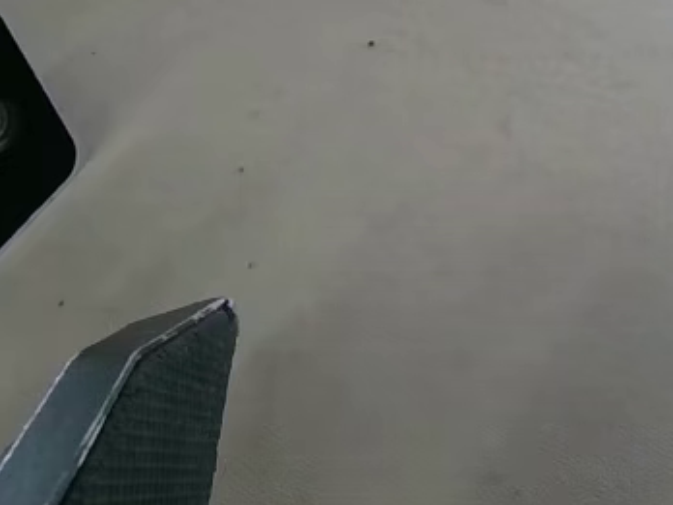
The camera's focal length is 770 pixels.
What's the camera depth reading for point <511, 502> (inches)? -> roughly 4.1in
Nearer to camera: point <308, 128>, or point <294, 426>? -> point <294, 426>
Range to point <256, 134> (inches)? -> roughly 6.2in
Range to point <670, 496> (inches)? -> roughly 3.9in
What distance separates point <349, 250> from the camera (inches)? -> roughly 5.3in
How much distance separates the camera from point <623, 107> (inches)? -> roughly 5.8in
